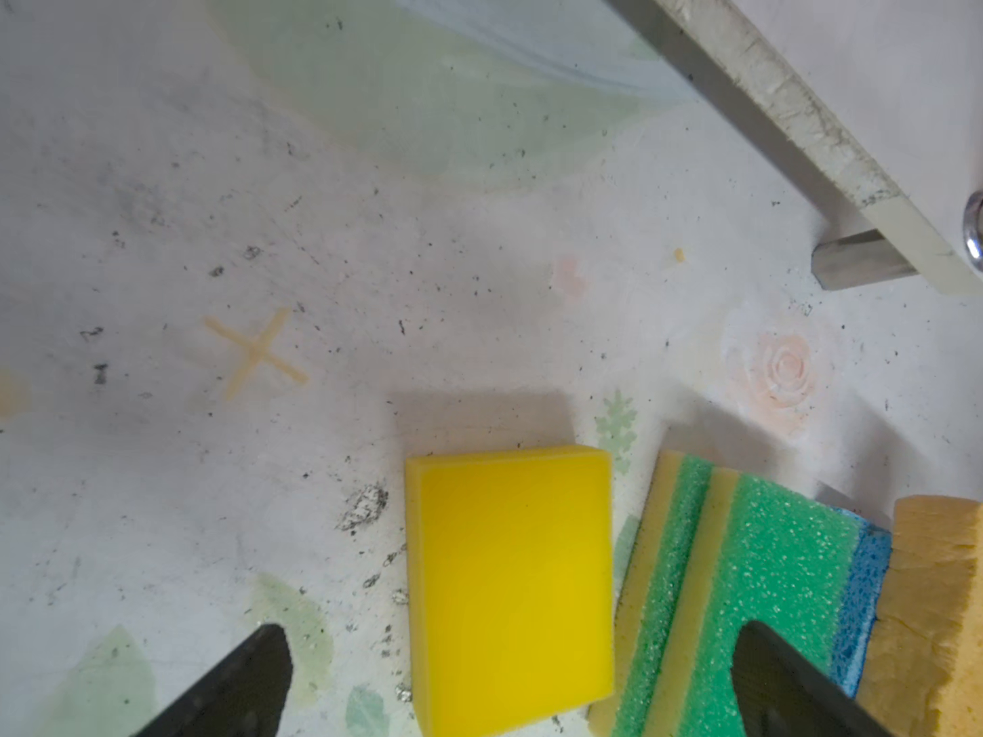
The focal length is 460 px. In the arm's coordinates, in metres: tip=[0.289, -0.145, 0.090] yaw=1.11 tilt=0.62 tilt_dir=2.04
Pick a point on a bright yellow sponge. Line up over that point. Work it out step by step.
Bright yellow sponge: pixel (506, 515)
Spot straight below the gripper: (441, 569)
Gap right in the image ≈ 0.022 m
Gap up in the image ≈ 0.013 m
Image right, in the arm's axes = (cos(yaw), sin(yaw)) = (cos(1.11), sin(1.11)) = (0.445, 0.896)
Image up, in the arm's axes = (-sin(yaw), cos(yaw)) = (-0.896, 0.445)
Move = gap right · image right + gap up · image up = 0.022 · (0.445, 0.896) + 0.013 · (-0.896, 0.445) = (-0.002, 0.025) m
Goal = tip + move = (0.289, -0.145) + (-0.002, 0.025) = (0.287, -0.120) m
Length of the move = √((-0.002)² + 0.025²) = 0.025 m
Lined up before the move (within 0.02 m)? 0.025 ≥ 0.02, so no
